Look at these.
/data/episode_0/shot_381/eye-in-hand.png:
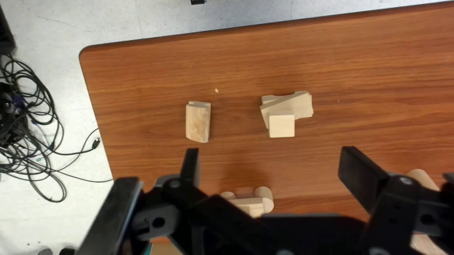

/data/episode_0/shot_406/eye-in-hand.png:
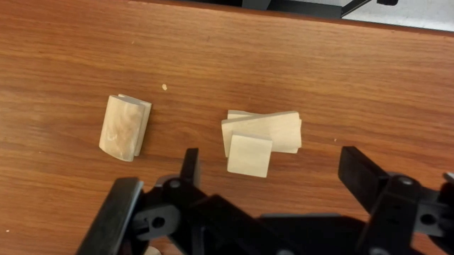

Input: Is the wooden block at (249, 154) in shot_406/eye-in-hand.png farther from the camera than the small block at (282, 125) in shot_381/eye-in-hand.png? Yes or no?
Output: No.
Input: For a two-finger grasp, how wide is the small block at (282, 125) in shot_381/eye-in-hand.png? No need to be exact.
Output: ~3 centimetres.
